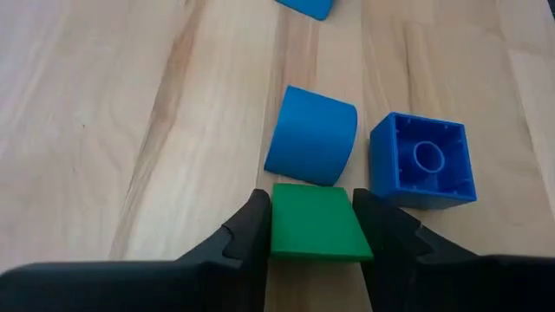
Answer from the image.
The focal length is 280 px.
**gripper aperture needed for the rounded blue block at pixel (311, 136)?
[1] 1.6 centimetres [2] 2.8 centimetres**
[2]

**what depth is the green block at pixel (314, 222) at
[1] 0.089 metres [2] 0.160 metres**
[1]

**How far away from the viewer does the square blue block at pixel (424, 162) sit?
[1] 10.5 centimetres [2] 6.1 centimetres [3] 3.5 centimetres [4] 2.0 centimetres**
[1]

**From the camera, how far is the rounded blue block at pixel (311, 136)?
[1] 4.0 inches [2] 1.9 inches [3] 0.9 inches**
[1]

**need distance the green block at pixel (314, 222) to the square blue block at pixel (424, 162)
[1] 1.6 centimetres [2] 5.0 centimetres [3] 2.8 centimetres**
[2]

